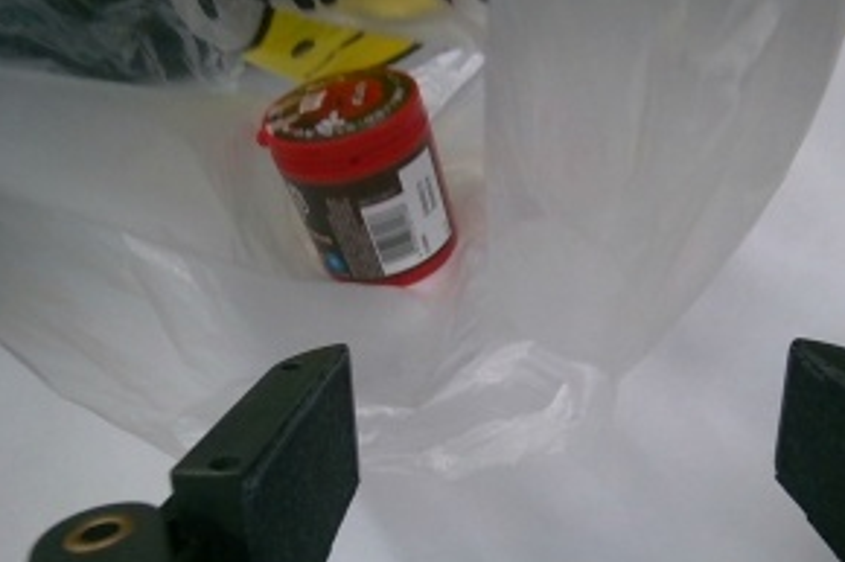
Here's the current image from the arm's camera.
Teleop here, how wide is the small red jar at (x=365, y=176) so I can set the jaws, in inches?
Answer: ~2.4 in
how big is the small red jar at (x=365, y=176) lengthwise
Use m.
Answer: ~0.089 m
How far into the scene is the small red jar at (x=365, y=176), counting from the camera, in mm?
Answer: ~250 mm
